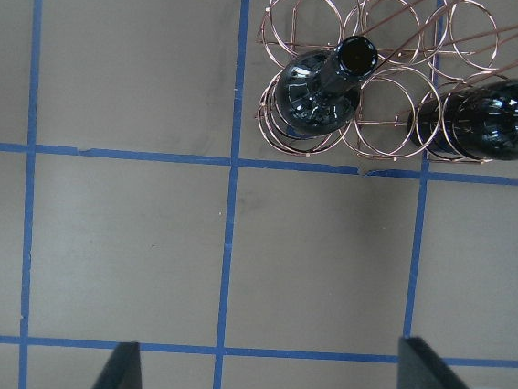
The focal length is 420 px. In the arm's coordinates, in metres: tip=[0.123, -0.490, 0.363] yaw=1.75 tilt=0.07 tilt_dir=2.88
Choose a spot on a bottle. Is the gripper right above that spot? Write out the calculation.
Bottle: at (319, 84)
Spot straight below the gripper: (237, 230)
Error right in the image ≈ 0.059 m
Error up in the image ≈ 0.136 m
Image right, in the arm's axes = (cos(yaw), sin(yaw)) = (cos(1.75), sin(1.75)) = (-0.178, 0.984)
Image up, in the arm's axes = (-sin(yaw), cos(yaw)) = (-0.984, -0.178)
Move = error right · image right + error up · image up = 0.059 · (-0.178, 0.984) + 0.136 · (-0.984, -0.178) = (-0.144, 0.034) m
Goal = tip + move = (0.123, -0.490) + (-0.144, 0.034) = (-0.021, -0.456) m
Length of the move = √((-0.144)² + 0.034²) = 0.148 m
Lined up (within 0.02 m)? 0.148 ≥ 0.02, so no
